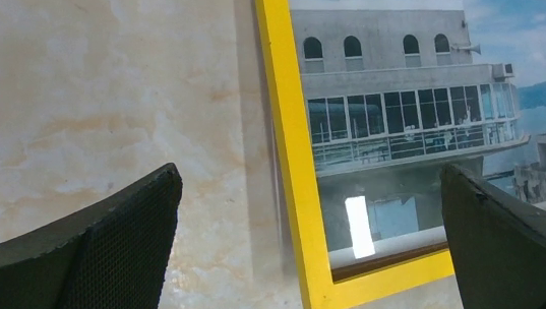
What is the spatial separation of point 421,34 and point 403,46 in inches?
0.98

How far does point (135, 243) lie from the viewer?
4.52 inches

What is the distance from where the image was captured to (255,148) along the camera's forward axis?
1.177 feet

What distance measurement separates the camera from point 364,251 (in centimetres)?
37.8

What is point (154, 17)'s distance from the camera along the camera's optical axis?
1.077 ft

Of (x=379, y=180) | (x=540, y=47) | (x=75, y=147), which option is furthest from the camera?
(x=540, y=47)

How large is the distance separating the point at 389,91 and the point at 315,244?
0.15 meters

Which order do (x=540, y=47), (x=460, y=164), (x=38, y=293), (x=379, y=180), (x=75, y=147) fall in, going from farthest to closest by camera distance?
(x=540, y=47)
(x=460, y=164)
(x=379, y=180)
(x=75, y=147)
(x=38, y=293)

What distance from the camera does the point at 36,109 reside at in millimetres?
309

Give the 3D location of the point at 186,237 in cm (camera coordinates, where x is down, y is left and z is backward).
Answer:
(6.2, 6.5, -34.7)

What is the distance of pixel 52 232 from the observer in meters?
0.10

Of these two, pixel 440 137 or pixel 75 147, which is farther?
pixel 440 137

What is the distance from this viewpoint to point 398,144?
386mm

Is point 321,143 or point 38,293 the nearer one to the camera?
point 38,293

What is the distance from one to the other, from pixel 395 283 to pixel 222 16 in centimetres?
25.9

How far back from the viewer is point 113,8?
1.048ft

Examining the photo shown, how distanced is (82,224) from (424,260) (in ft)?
1.11

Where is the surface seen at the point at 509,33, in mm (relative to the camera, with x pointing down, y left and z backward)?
(-127, -248, -430)

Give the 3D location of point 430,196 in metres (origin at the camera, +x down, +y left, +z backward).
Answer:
(0.039, -0.146, -0.399)

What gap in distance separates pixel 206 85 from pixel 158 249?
0.23m

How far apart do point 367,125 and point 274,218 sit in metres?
0.11

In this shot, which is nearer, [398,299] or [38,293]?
[38,293]

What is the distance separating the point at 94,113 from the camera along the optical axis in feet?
1.05
